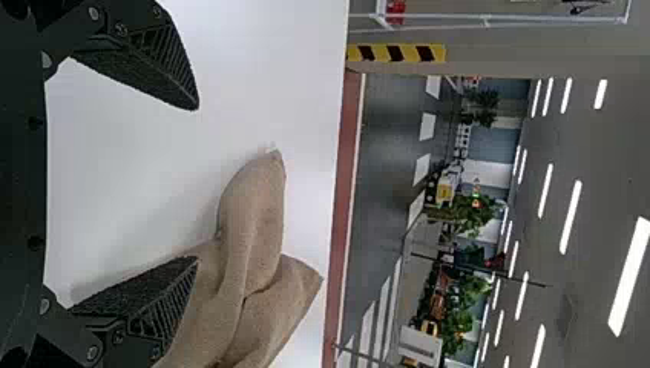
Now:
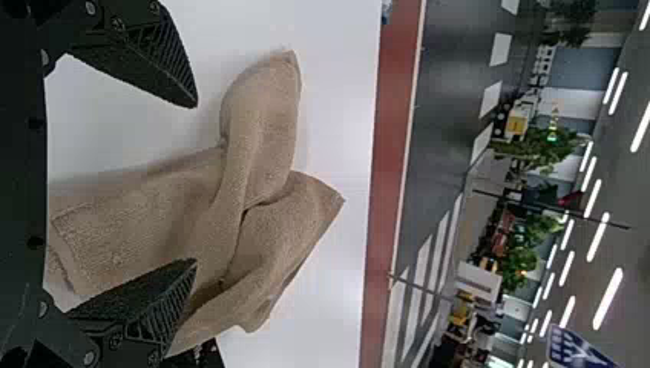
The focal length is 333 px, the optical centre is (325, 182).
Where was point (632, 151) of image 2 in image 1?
[539, 216]
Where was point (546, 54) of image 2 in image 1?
[464, 131]
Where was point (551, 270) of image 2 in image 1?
[485, 331]
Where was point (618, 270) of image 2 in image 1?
[542, 327]
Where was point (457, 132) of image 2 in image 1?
[395, 199]
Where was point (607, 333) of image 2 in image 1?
out of view
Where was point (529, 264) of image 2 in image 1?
[466, 325]
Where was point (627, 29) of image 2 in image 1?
[522, 115]
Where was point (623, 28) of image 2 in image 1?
[519, 114]
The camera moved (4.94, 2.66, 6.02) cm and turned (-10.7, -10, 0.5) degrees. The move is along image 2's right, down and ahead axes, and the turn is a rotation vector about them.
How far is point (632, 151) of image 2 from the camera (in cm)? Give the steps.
Match in image 1: (539, 216)
Lens distortion: small
With the camera's turn undone = (539, 216) rotated by (10.7, 10, -0.5) degrees = (632, 151)
Parallax in x = 632 - 632 = 0 px, too small to triangulate
Depth ≈ 661.6 cm
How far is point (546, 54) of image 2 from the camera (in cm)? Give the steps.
Match in image 1: (464, 131)
Lens distortion: small
With the camera's turn undone = (464, 131) rotated by (10.7, 10, -0.5) degrees = (547, 54)
Parallax in x = 547 - 546 = 1 px, too small to triangulate
Depth ≈ 1123.7 cm
